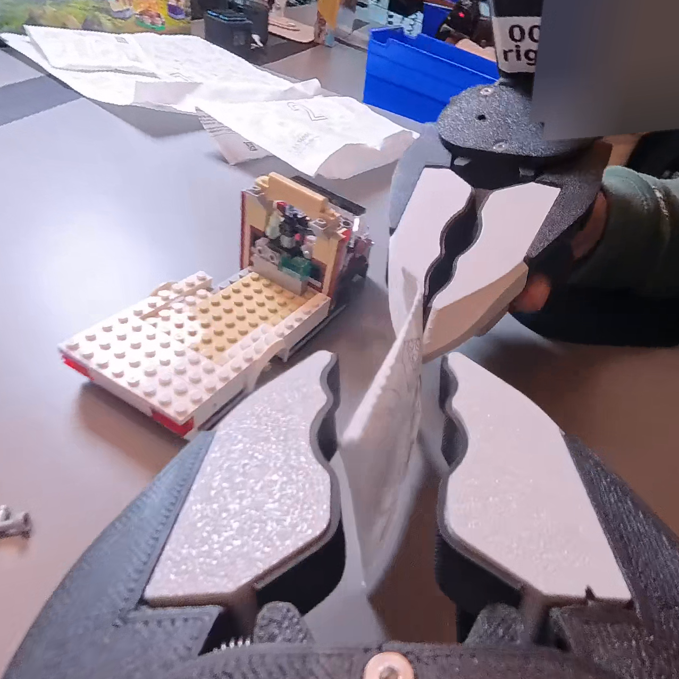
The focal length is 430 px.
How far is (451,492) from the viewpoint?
7.4cm

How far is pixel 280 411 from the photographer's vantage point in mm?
100

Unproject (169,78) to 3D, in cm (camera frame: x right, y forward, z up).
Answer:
(-17.3, 52.7, 27.2)

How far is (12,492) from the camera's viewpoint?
16.7 centimetres

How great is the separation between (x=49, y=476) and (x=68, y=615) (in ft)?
0.440

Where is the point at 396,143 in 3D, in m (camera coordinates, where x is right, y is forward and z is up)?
(0.069, 0.479, 0.201)

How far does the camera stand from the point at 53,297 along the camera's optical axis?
0.249 m

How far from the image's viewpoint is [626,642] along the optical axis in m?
0.048

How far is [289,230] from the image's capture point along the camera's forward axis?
24.2 cm

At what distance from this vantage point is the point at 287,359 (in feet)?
0.769

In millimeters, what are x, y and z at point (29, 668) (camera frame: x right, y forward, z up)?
(-38, 55, -42)

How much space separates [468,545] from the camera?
64 mm

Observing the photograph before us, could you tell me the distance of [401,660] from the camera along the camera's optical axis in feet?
0.154
